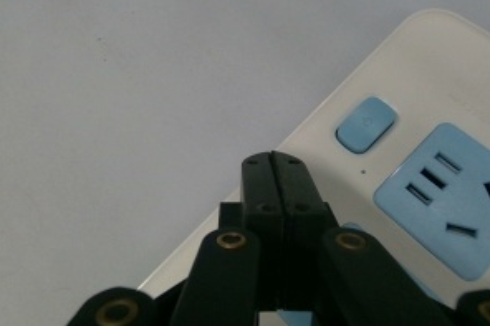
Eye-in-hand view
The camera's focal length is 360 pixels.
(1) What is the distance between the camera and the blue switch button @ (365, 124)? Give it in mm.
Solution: 111
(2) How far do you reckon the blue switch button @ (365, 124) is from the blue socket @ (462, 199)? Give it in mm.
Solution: 34
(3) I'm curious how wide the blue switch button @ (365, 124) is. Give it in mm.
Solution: 12
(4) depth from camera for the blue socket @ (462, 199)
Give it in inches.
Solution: 4.0
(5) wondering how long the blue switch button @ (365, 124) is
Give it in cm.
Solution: 1.8
